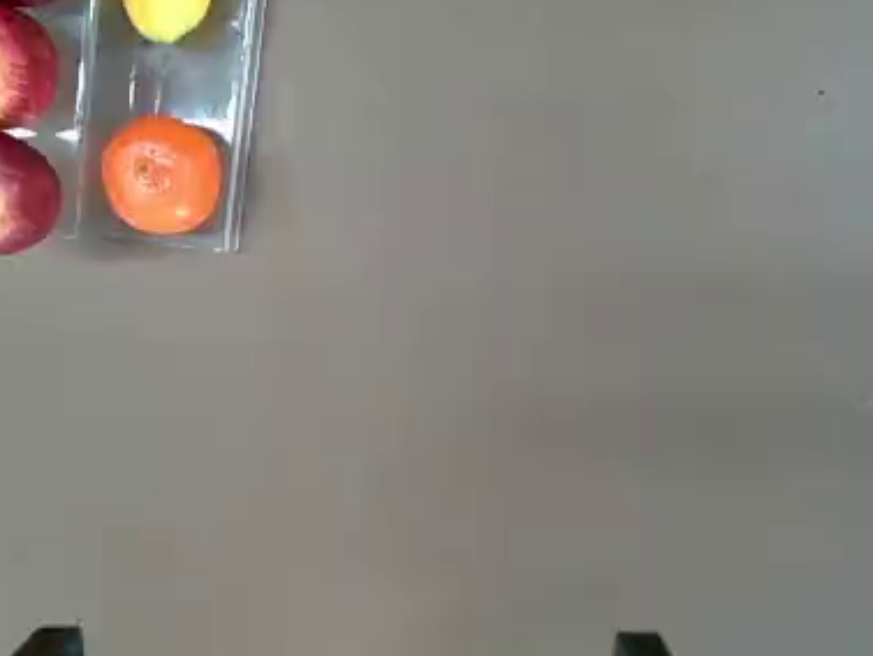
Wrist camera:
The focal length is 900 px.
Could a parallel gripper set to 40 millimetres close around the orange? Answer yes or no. No
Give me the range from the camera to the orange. ~559 millimetres
